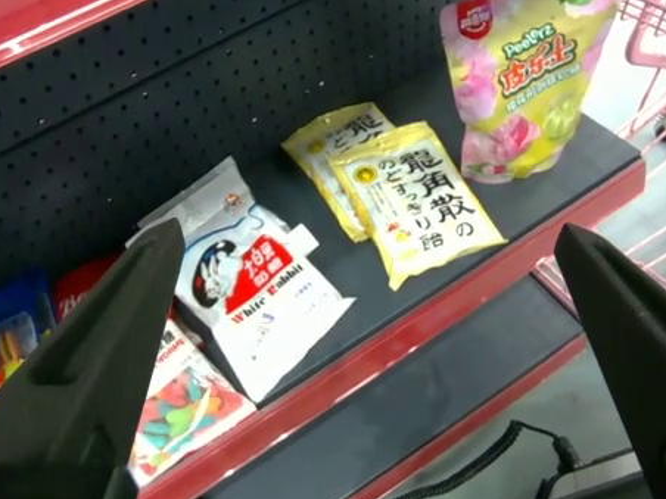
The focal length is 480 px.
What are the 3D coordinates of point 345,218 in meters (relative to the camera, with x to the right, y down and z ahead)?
(0.013, -0.034, 0.554)

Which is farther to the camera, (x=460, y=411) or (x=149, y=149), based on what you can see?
(x=460, y=411)

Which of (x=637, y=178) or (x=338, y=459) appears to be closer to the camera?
(x=637, y=178)

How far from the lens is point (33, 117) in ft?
1.522

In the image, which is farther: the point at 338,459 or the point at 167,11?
the point at 338,459

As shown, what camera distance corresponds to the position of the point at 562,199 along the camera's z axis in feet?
1.793

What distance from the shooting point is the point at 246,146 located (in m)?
0.612

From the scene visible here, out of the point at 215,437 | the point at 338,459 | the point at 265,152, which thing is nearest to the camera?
the point at 215,437

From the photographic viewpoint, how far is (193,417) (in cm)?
45.0

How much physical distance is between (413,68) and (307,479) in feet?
2.139

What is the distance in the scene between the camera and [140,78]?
0.493 metres

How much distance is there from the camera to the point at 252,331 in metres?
0.474

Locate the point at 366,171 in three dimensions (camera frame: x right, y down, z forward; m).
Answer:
(0.037, -0.089, 0.562)

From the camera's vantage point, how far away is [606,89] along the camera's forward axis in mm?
1183

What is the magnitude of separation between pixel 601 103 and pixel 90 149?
3.681ft

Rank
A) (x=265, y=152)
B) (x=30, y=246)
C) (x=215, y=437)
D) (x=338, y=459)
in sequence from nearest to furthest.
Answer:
(x=215, y=437) → (x=30, y=246) → (x=265, y=152) → (x=338, y=459)

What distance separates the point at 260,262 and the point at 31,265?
28.2cm

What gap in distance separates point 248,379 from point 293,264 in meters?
0.122

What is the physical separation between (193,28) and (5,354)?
382 mm

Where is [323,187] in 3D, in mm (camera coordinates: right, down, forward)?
(-12, -72, 578)

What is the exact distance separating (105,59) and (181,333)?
0.270 m

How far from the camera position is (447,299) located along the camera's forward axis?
505 mm

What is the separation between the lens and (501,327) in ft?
2.880
